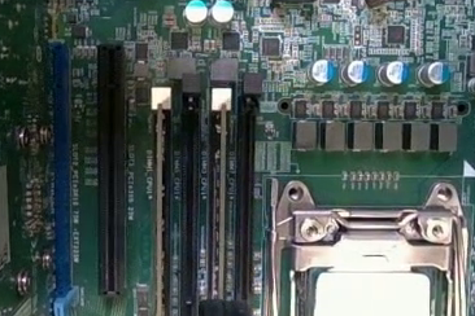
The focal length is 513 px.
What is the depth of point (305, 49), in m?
0.186
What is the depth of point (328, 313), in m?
0.186
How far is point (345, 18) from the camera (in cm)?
18.6
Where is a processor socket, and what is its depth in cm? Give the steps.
Position in the image: (370, 297)
Endpoints: (267, 285), (467, 286)
Apparent size = sqrt((467 - 267)**2 + (286 - 285)**2) = 200 px
Physical size ~ 7.5 cm
Distance from the camera = focal length * physical size / apparent size = 513 * 7.5 / 200 = 19.2 cm
